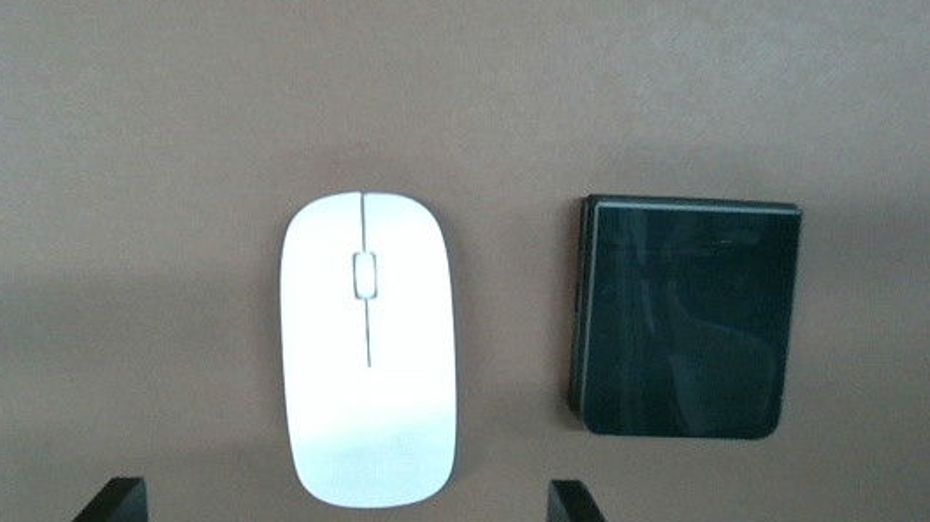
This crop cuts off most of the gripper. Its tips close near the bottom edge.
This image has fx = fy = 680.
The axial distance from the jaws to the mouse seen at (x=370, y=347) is 5 centimeters.
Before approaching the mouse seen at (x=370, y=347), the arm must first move 0 centimeters to the right and 3 centimeters up.
